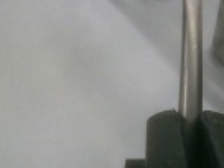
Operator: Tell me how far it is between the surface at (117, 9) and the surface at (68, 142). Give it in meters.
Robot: 0.092 meters
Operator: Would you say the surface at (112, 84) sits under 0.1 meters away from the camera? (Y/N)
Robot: N
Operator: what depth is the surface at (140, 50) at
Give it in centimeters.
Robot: 22.2 centimeters
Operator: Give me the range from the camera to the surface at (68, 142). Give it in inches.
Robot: 8.0 inches
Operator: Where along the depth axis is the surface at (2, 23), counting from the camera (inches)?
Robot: 9.6 inches
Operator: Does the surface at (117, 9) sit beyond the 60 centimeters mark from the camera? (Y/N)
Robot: N
